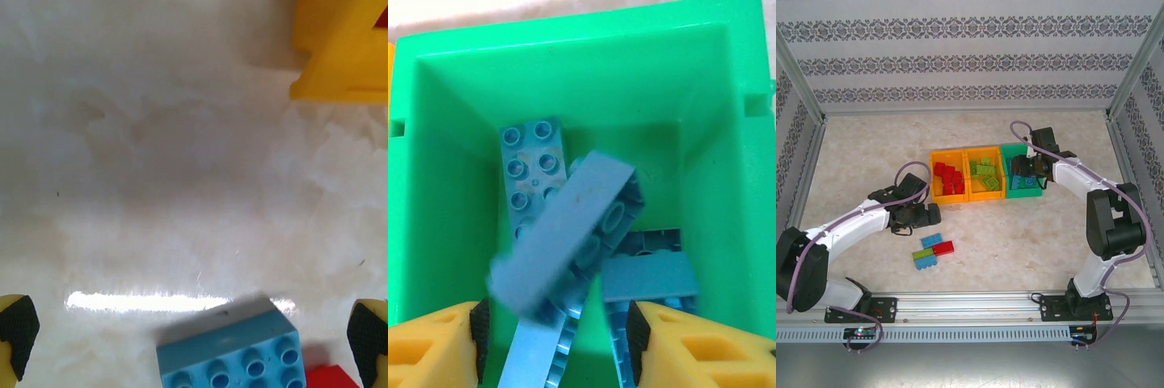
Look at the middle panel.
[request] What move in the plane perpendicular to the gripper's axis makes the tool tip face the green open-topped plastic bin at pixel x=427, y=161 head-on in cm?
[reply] 5 left / 3 up
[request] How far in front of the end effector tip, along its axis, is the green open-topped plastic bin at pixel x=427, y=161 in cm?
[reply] 4
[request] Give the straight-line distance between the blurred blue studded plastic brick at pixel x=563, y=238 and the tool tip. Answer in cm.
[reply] 3
